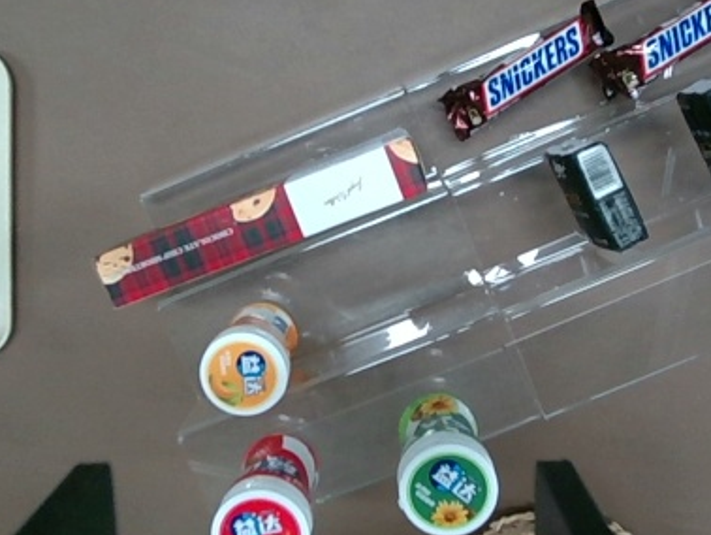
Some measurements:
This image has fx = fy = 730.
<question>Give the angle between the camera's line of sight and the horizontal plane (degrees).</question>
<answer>79°.</answer>
